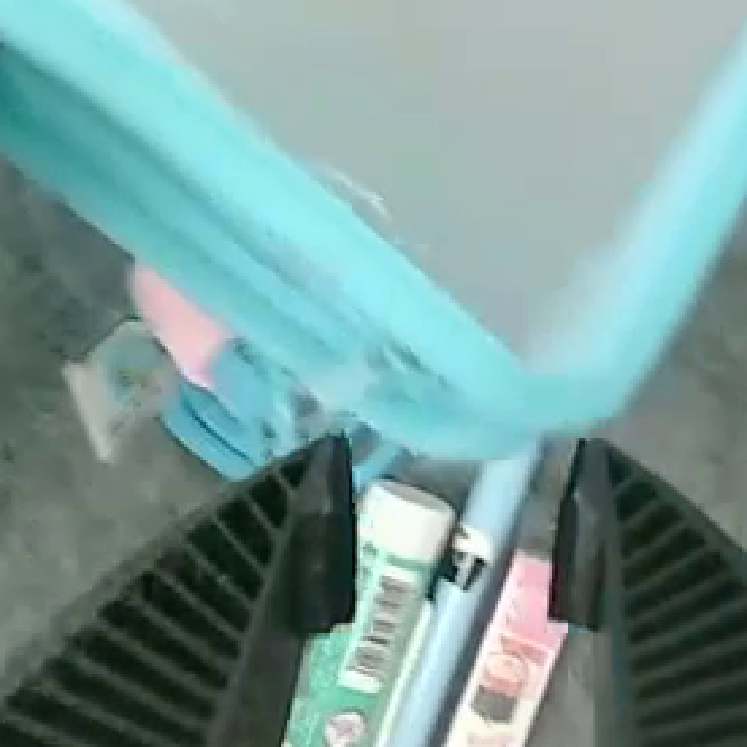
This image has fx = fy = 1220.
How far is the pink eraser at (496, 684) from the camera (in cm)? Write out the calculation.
Actual span ≈ 1.6 cm
Edge pixels: (472, 675), (538, 700)
Span in the image = √((538 - 472)² + (700 - 675)²) = 71 px
Distance = focal length × actual span / span in the image = 1220 × 1.6 / 71 = 27.5 cm
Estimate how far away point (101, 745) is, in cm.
8.8
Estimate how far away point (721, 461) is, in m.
0.285
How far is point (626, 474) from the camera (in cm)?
12.6
